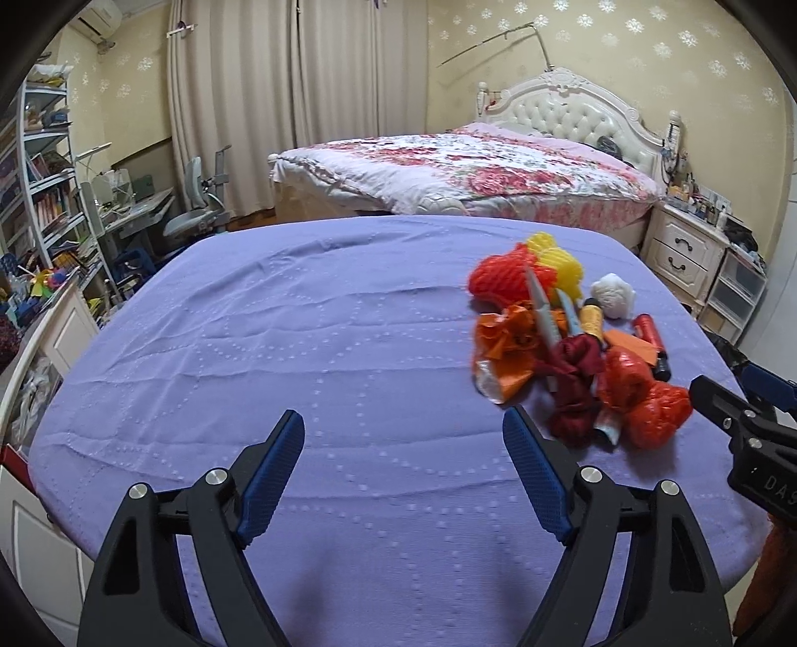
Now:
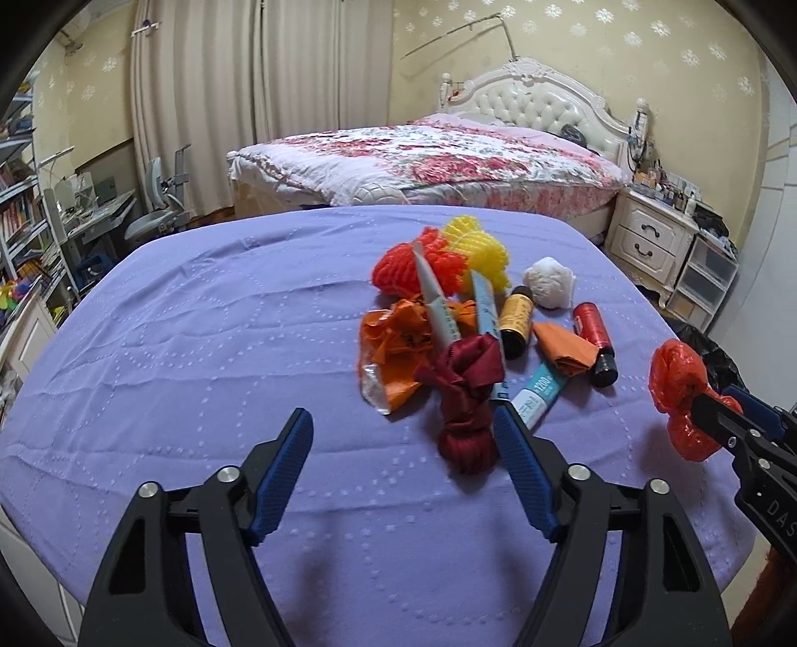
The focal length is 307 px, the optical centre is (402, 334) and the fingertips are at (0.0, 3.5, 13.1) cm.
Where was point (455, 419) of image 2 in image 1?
[571, 402]
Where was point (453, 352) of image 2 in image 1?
[568, 348]
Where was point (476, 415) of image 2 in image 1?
[585, 399]
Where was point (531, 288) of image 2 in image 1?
[599, 300]
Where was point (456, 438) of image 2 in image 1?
[570, 418]
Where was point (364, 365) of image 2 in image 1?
[478, 361]
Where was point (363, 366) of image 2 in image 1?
[478, 362]
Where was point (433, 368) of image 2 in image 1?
[544, 362]
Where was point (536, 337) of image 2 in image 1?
[606, 342]
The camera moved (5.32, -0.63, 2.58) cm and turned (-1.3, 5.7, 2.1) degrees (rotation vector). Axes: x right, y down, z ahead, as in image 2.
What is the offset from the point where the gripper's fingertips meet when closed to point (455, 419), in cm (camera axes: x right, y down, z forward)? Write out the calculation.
Same point in image 1: (571, 402)
Lens distortion: too large to triangulate
Estimated depth ≈ 14.0 cm
Right of the camera = (x - centre x) × depth / focal length = (455 - 402) × 14.0 / 307 = 2.4 cm
Down from the camera = (y - centre y) × depth / focal length = (419 - 334) × 14.0 / 307 = 3.9 cm
From the fingertips = (right, down, depth) - fingertips = (2.4, 3.9, 14.0) - (0.0, 3.5, 13.1) = (2.4, 0.4, 0.9) cm
If I closed now, would that point be between the fingertips? maybe
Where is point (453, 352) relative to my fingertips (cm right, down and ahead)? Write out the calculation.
Same point in image 1: (568, 348)
Lens distortion: too large to triangulate
Estimated depth ≈ 14.2 cm
Right of the camera = (x - centre x) × depth / focal length = (453 - 402) × 14.2 / 307 = 2.4 cm
Down from the camera = (y - centre y) × depth / focal length = (352 - 334) × 14.2 / 307 = 0.8 cm
From the fingertips = (right, down, depth) - fingertips = (2.4, 0.8, 14.2) - (0.0, 3.5, 13.1) = (2.4, -2.7, 1.1) cm
If I closed now, would that point be between the fingertips? no
